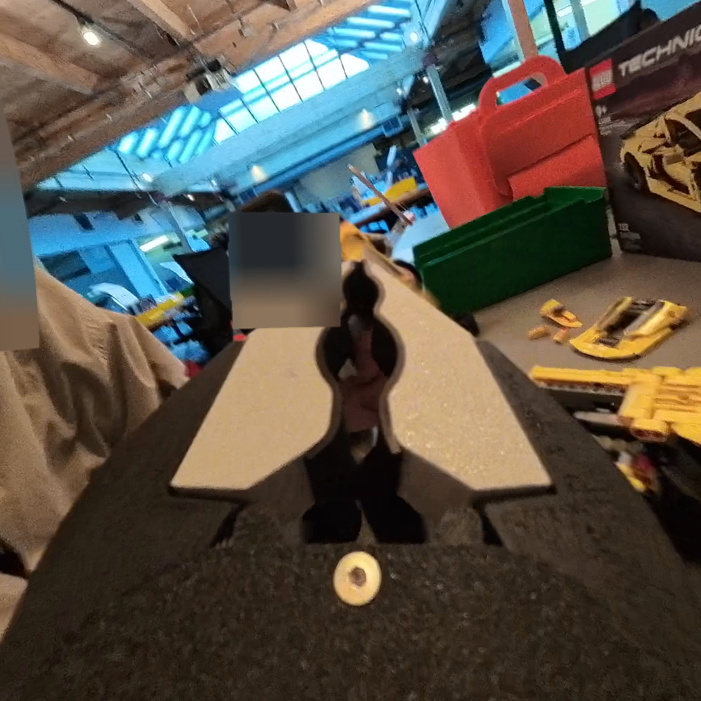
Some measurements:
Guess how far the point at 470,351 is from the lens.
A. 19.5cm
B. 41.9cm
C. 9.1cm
C.
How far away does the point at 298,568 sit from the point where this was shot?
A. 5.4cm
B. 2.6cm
A.
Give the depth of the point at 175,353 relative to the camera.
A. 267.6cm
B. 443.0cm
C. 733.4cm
B.
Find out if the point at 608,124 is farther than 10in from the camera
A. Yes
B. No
A.
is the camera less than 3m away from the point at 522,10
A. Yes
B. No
B.
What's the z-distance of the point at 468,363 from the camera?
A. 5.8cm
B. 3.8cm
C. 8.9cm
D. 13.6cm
C.
